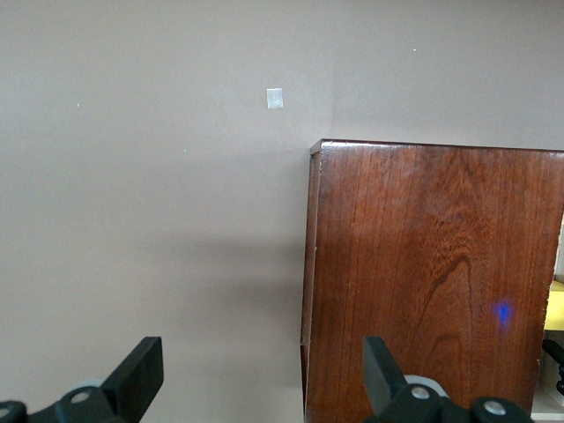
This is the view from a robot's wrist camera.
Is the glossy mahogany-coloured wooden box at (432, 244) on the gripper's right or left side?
right

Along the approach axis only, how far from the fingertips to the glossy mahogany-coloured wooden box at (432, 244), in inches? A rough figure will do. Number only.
8

